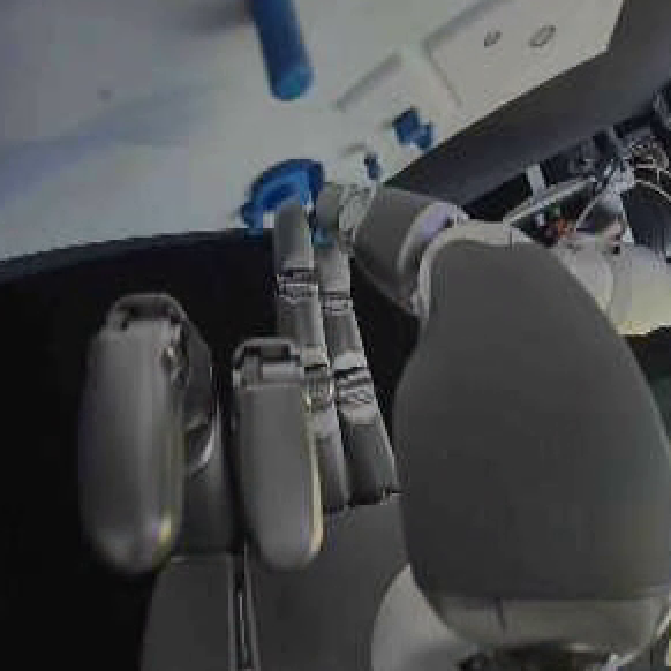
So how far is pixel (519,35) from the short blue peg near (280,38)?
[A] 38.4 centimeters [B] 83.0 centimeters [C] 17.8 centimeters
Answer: C
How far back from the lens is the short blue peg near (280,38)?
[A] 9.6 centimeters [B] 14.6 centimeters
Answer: A
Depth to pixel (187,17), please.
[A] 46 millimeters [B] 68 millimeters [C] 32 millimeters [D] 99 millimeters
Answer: D
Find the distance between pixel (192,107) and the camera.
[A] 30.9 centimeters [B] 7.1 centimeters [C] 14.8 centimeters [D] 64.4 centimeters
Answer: C
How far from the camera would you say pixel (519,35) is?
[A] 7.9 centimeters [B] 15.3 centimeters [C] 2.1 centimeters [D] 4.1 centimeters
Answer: B
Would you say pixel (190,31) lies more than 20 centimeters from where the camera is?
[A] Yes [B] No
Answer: B
